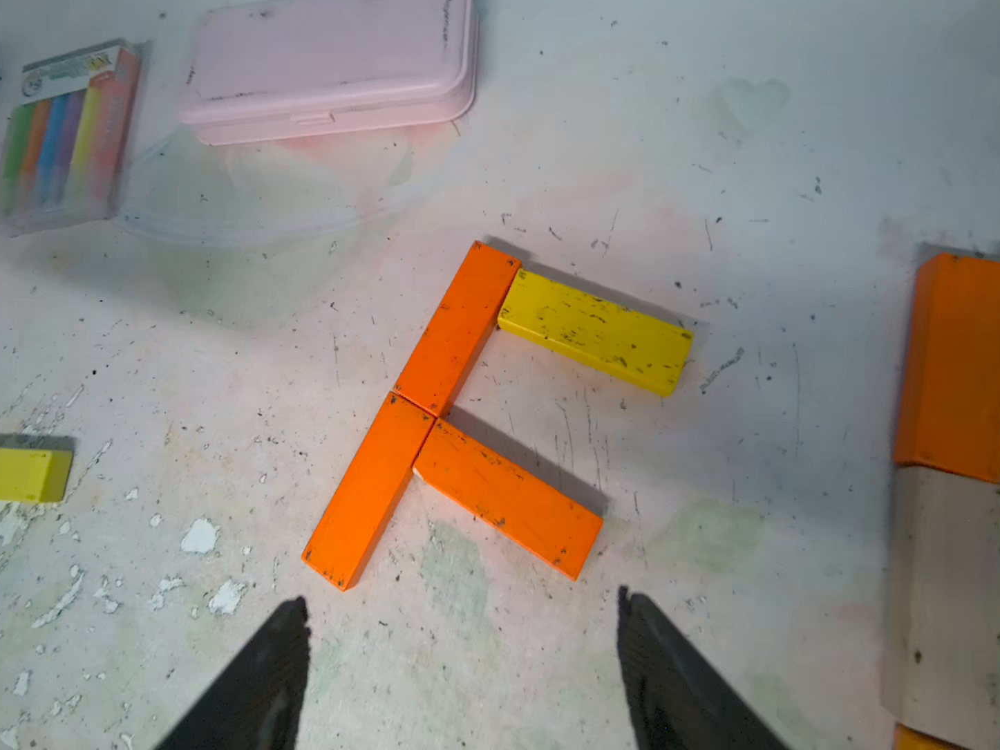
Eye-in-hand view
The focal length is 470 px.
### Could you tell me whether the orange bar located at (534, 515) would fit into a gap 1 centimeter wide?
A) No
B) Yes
A

